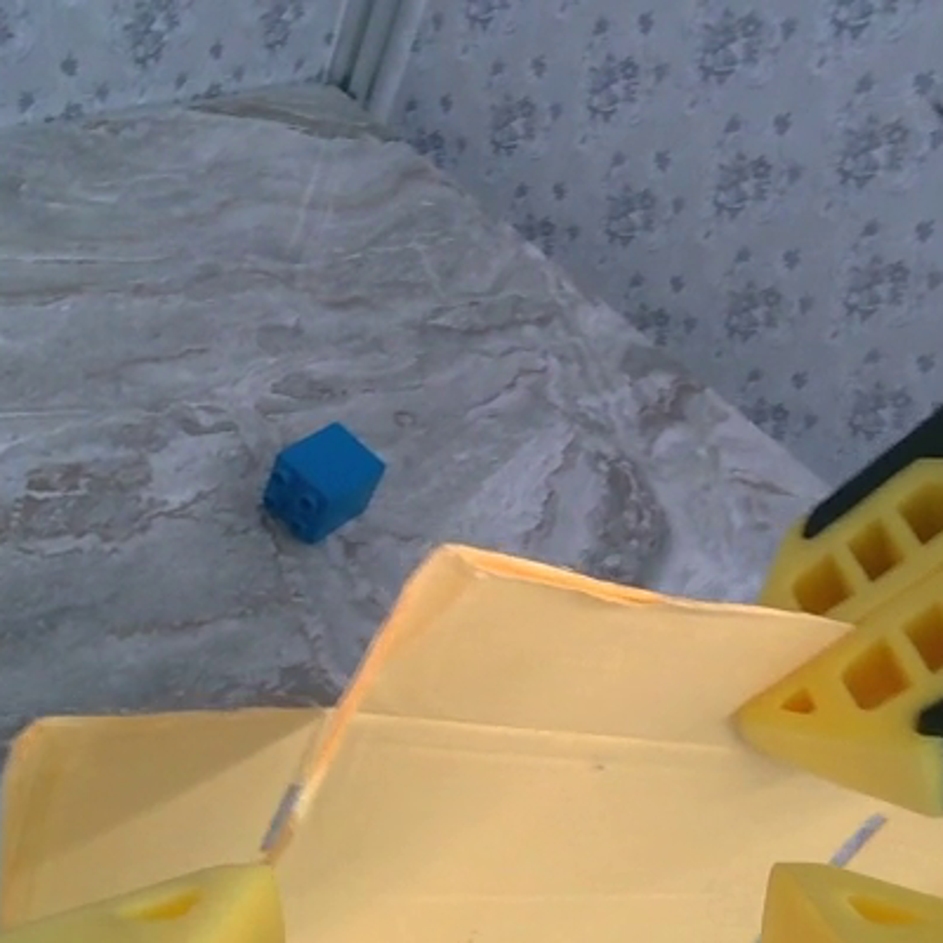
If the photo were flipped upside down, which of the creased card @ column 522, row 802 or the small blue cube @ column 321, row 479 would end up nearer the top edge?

the creased card

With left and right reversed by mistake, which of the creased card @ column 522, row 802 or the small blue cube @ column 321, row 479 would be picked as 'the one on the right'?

the small blue cube

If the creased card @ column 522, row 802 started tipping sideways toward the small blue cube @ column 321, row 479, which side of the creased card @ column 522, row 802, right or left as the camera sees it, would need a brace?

left

